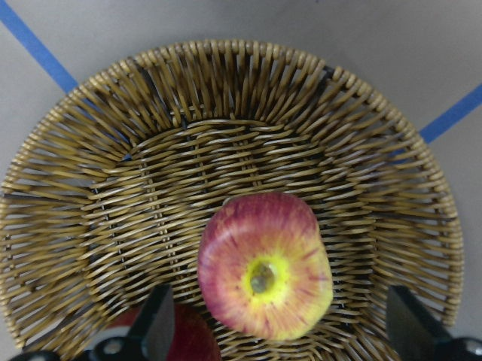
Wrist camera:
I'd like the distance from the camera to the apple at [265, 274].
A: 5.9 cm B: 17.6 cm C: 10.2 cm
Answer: B
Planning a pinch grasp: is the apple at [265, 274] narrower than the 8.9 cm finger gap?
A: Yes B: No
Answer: A
